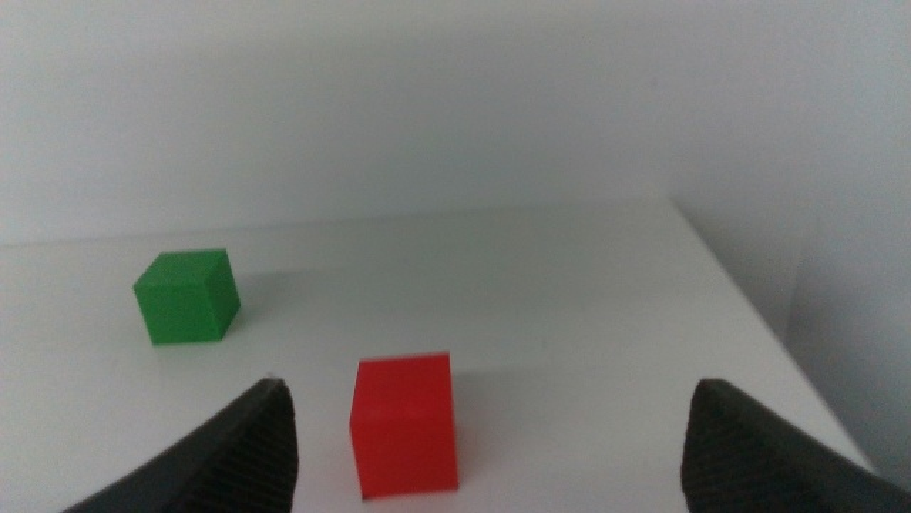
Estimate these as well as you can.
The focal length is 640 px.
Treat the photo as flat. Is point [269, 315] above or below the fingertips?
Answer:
above
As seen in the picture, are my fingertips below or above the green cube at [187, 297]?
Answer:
below
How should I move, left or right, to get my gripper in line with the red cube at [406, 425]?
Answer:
left
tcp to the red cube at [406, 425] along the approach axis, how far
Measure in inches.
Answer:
~6.2 in
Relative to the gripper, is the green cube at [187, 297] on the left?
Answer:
yes
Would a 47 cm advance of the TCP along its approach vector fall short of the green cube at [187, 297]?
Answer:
no
